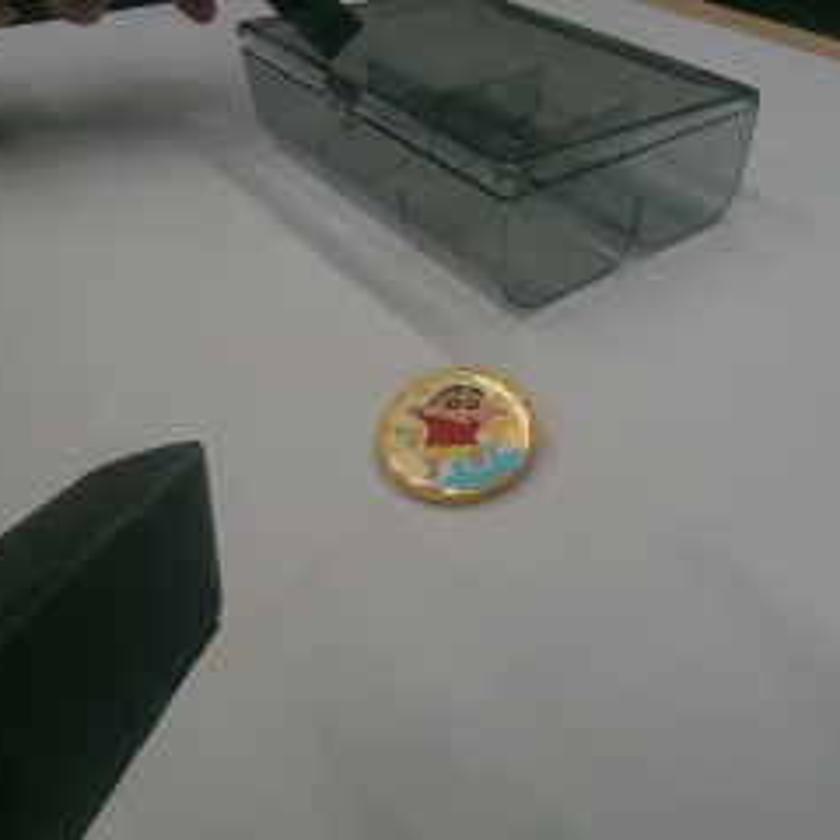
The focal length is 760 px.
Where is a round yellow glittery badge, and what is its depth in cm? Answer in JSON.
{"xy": [460, 418], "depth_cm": 20.7}
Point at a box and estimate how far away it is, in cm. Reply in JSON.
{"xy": [533, 169], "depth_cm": 22.6}
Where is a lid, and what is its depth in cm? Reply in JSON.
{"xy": [523, 96], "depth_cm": 36.1}
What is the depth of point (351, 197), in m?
0.314
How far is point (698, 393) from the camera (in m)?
0.230
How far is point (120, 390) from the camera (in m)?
0.231
